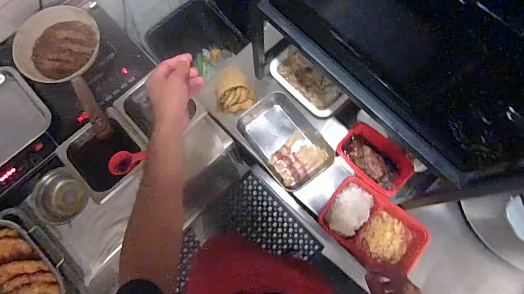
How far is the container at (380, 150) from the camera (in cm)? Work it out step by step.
Endpoints: (345, 136), (407, 182)
True size ~ 17.5 cm
Size in pixels = sqrt((407 - 345)**2 + (182 - 136)**2) = 77 px
Focal length ~ 320 px
Depth = focal length * true size / size in pixels = 320 * 17.5 / 77 = 72.7 cm
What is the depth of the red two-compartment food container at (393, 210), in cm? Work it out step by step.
Endpoints: (330, 197), (416, 263)
True size ~ 24.9 cm
Size in pixels = sqrt((416 - 330)**2 + (263 - 197)**2) = 108 px
Depth = focal length * true size / size in pixels = 320 * 24.9 / 108 = 73.8 cm
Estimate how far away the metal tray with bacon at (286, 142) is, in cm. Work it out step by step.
Endpoints: (254, 105), (314, 178)
True size ~ 23.6 cm
Size in pixels = sqrt((314 - 254)**2 + (178 - 105)**2) = 94 px
Depth = focal length * true size / size in pixels = 320 * 23.6 / 94 = 80.3 cm
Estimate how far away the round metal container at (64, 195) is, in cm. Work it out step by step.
Endpoints: (77, 177), (38, 216)
True size ~ 12.9 cm
Size in pixels = sqrt((77 - 38)**2 + (216 - 177)**2) = 55 px
Depth = focal length * true size / size in pixels = 320 * 12.9 / 55 = 75.1 cm
